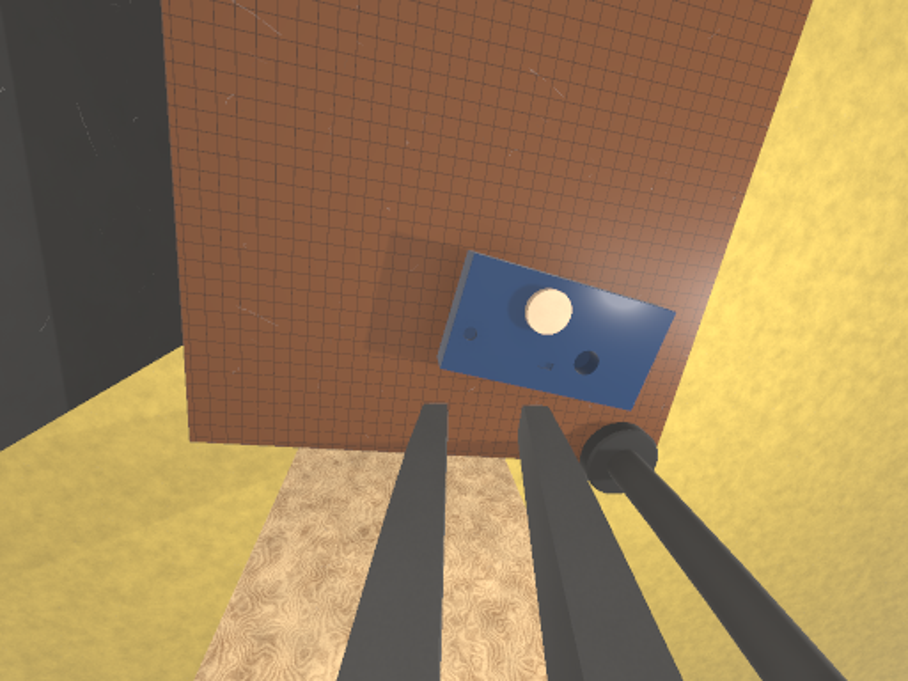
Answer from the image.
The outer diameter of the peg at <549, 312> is 4.3 centimeters.
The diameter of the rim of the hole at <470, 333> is 1.3 centimeters.
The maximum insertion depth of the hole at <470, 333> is 0.5 centimeters.
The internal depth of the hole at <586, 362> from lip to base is 1.9 centimeters.
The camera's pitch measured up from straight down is 19 deg.
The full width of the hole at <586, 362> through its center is 2.6 centimeters.
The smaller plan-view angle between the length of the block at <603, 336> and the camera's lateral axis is 16 deg.
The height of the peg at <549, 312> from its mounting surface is 0.8 centimeters.
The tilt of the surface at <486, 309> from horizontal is 0 deg.
